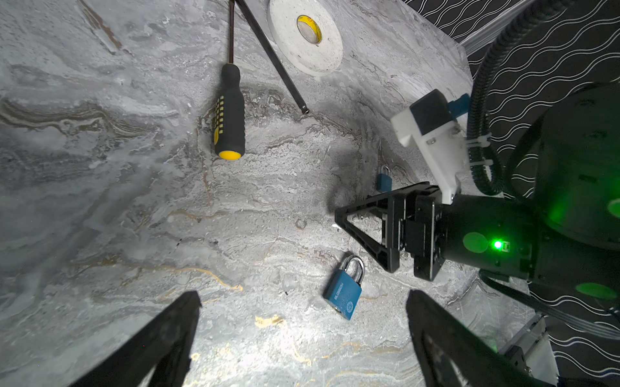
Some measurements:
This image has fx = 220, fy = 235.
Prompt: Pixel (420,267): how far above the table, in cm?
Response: It's 10 centimetres up.

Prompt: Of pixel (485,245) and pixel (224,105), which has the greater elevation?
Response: It's pixel (485,245).

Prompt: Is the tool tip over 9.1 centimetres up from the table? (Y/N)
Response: Y

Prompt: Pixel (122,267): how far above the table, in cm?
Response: Its height is 0 centimetres.

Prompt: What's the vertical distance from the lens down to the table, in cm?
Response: It's 21 centimetres up.

